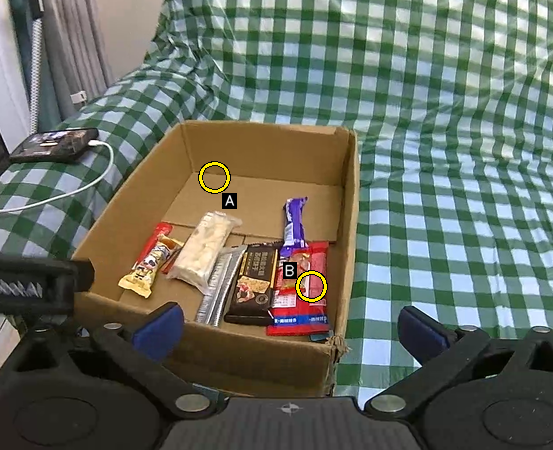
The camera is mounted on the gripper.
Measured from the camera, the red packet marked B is 35.7 cm away.
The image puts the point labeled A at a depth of 54.5 cm.
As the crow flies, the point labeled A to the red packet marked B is 27.7 cm.
